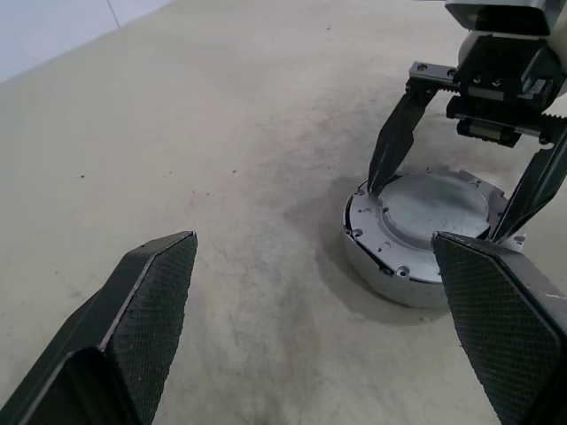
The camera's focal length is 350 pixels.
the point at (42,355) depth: 0.055 meters.
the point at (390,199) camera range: 0.206 meters.
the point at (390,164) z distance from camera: 0.216 meters.
